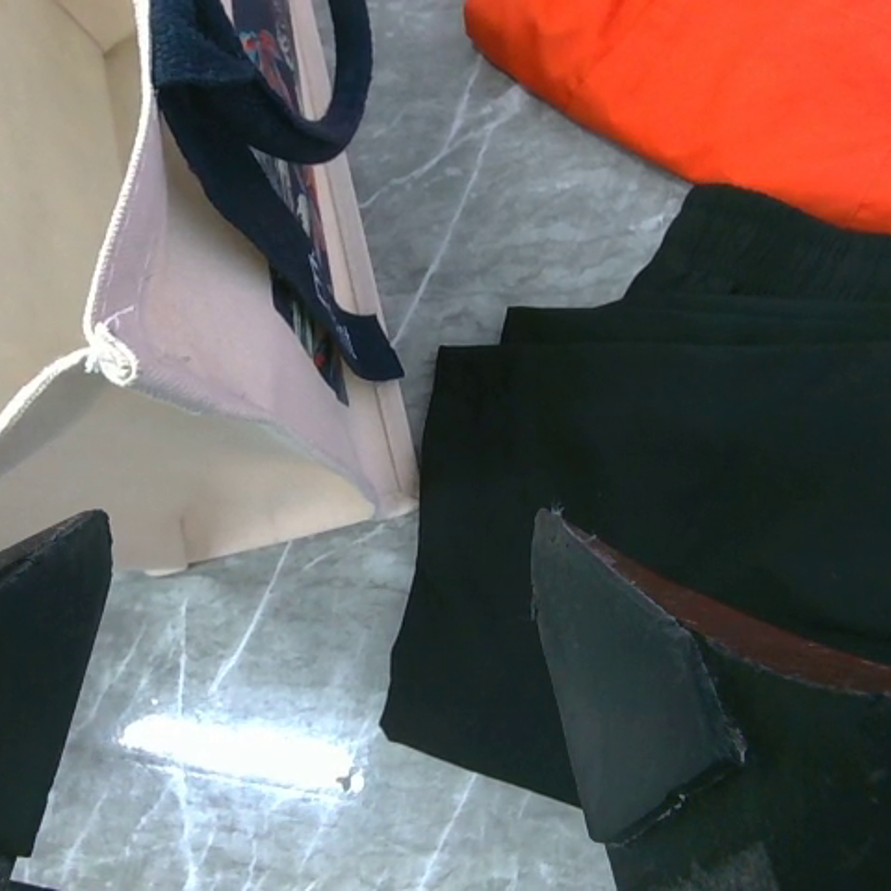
From the fingertips, how far forward (along the gripper axis) is the black cloth located at (723, 422) (millimeters)? Leave out the unit.
121
which way to nudge the arm for the black cloth located at (723, 422), left or right
right
